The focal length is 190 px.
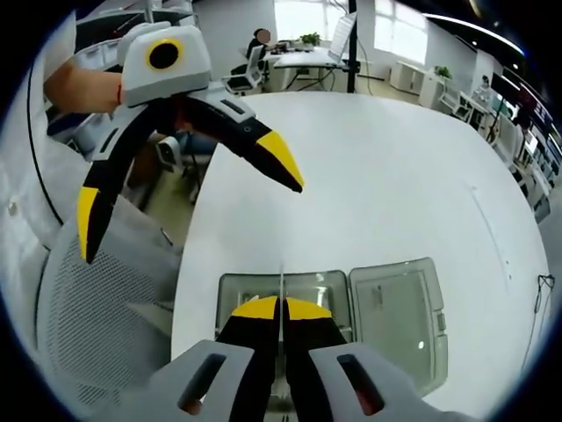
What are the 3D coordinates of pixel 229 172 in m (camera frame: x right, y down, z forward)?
(-0.090, -0.073, 0.308)

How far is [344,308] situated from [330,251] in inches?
3.14

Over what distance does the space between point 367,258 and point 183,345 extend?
24.3 centimetres

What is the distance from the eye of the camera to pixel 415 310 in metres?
0.139

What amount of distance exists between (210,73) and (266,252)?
199 millimetres

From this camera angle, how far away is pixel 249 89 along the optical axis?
1762 millimetres

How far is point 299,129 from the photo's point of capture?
37.8cm

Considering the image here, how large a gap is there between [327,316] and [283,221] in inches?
6.62

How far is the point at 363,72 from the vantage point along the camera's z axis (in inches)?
122.52

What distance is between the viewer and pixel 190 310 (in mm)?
179

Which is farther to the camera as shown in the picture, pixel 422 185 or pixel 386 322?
pixel 422 185

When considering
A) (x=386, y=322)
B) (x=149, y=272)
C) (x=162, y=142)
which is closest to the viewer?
(x=386, y=322)

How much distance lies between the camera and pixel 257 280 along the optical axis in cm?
16.3

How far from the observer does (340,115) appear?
41.8cm

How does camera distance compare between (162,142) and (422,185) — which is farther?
(162,142)

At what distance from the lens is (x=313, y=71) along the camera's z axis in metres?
2.628

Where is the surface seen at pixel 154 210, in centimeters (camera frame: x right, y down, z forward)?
(-102.6, -3.7, 125.5)
